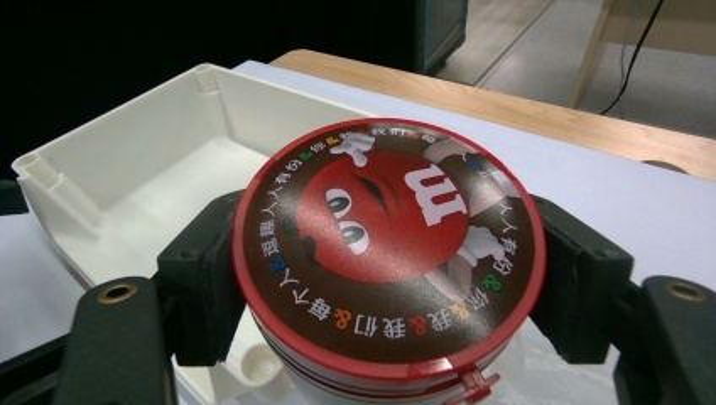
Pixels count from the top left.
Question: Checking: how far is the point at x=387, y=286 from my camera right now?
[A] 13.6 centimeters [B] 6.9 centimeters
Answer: B

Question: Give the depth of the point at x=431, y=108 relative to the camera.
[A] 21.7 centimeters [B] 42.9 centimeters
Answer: B

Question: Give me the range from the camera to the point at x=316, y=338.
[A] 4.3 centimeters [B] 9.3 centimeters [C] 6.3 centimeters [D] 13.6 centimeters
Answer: C

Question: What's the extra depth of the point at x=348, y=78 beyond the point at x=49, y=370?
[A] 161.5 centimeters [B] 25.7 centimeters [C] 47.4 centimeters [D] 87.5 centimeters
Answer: C

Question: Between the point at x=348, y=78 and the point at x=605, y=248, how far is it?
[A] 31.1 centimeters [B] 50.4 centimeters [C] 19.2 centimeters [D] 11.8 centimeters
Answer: B

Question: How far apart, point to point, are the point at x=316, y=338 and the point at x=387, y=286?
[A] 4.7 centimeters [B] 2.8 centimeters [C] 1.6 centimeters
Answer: C

